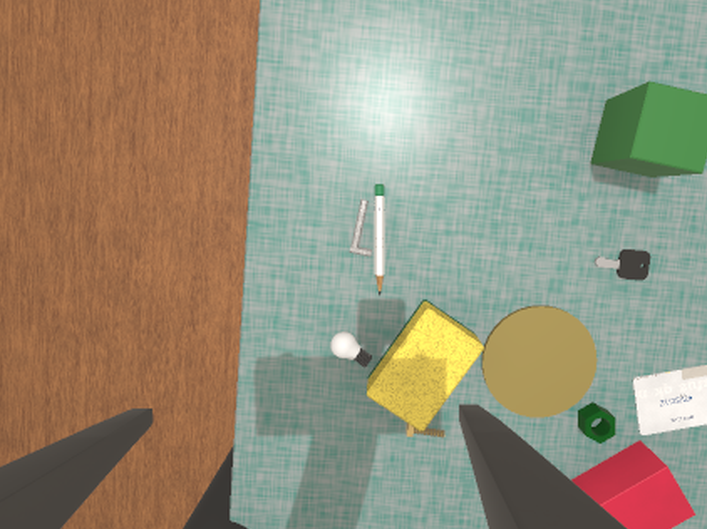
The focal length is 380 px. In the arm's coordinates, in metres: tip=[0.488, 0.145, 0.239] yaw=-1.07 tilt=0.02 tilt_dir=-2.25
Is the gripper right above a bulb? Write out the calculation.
Bulb: at (349, 349)
Going straight down, the gripper lands at: (356, 273)
Gap right in the picture ≈ -0.005 m
Gap up in the picture ≈ -0.058 m
Picture right, in the arm's axes = (cos(yaw), sin(yaw)) = (cos(-1.07), sin(-1.07)) = (0.480, -0.877)
Picture up, in the arm's axes = (-sin(yaw), cos(yaw)) = (0.877, 0.480)
Move = gap right × picture right + gap up × picture up = -0.005 × (0.480, -0.877) + (-0.058) × (0.877, 0.480) = (-0.053, -0.023) m
New position = tip + move = (0.488, 0.145) + (-0.053, -0.023) = (0.435, 0.122) m
Distance to move = √((-0.053)² + (-0.023)²) = 0.058 m
Lined up (within 0.02 m)? 0.058 ≥ 0.02, so no
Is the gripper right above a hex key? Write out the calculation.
Hex key: at (359, 231)
Going straight down, the gripper lands at: (356, 273)
Gap right in the picture ≈ 0.004 m
Gap up in the picture ≈ 0.036 m
Picture right, in the arm's axes = (cos(yaw), sin(yaw)) = (cos(-1.07), sin(-1.07)) = (0.480, -0.877)
Picture up, in the arm's axes = (-sin(yaw), cos(yaw)) = (0.877, 0.480)
Move = gap right × picture right + gap up × picture up = 0.004 × (0.480, -0.877) + 0.036 × (0.877, 0.480) = (0.033, 0.014) m
New position = tip + move = (0.488, 0.145) + (0.033, 0.014) = (0.521, 0.159) m
Distance to move = √(0.033² + 0.014²) = 0.036 m
Lined up (within 0.02 m)? 0.036 ≥ 0.02, so no
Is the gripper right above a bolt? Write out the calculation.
Bolt: at (429, 431)
Going straight down, the gripper lands at: (356, 273)
Gap right in the picture ≈ 0.061 m
Gap up in the picture ≈ -0.136 m
Picture right, in the arm's axes = (cos(yaw), sin(yaw)) = (cos(-1.07), sin(-1.07)) = (0.480, -0.877)
Picture up, in the arm's axes = (-sin(yaw), cos(yaw)) = (0.877, 0.480)
Move = gap right × picture right + gap up × picture up = 0.061 × (0.480, -0.877) + (-0.136) × (0.877, 0.480) = (-0.090, -0.119) m
New position = tip + move = (0.488, 0.145) + (-0.090, -0.119) = (0.398, 0.026) m
Distance to move = √((-0.090)² + (-0.119)²) = 0.149 m
Lined up (within 0.02 m)? 0.149 ≥ 0.02, so no
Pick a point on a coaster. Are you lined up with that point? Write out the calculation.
Coaster: at (538, 360)
Going straight down, the gripper lands at: (356, 273)
Gap right in the picture ≈ 0.155 m
Gap up in the picture ≈ -0.077 m
Picture right, in the arm's axes = (cos(yaw), sin(yaw)) = (cos(-1.07), sin(-1.07)) = (0.480, -0.877)
Picture up, in the arm's axes = (-sin(yaw), cos(yaw)) = (0.877, 0.480)
Move = gap right × picture right + gap up × picture up = 0.155 × (0.480, -0.877) + (-0.077) × (0.877, 0.480) = (0.007, -0.173) m
New position = tip + move = (0.488, 0.145) + (0.007, -0.173) = (0.495, -0.028) m
Distance to move = √(0.007² + (-0.173)²) = 0.173 m
Lined up (within 0.02 m)? 0.173 ≥ 0.02, so no
